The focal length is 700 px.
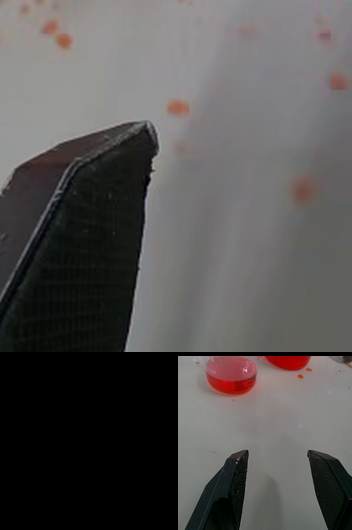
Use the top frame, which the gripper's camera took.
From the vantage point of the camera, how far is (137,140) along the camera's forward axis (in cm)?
9.9

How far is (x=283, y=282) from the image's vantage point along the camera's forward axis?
5.62 inches

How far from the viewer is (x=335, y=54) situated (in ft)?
0.508

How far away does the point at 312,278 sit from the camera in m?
0.141

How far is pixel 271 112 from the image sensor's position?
15.6cm

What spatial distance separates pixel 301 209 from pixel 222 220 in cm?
1.7

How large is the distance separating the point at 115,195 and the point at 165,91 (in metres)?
0.080

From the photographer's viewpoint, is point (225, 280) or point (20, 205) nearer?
point (20, 205)

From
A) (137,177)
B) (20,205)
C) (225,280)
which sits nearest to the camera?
(20,205)

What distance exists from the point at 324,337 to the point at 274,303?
1.2 cm

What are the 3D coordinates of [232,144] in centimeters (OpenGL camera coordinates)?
(1.3, 0.7, -15.7)

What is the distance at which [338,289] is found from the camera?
13.8cm

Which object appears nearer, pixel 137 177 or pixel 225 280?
pixel 137 177

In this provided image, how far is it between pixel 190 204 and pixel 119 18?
5.4cm

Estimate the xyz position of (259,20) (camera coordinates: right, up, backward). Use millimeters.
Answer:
(20, 37, -164)

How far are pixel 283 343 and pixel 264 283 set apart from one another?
13mm

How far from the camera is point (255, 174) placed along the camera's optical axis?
6.01 inches

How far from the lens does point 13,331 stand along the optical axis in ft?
0.217

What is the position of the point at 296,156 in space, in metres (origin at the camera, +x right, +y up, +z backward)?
(0.026, 0.004, -0.151)

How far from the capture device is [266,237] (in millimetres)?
147

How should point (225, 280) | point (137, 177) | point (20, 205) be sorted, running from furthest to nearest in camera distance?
point (225, 280) → point (137, 177) → point (20, 205)

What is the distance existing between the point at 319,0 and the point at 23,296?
0.116m
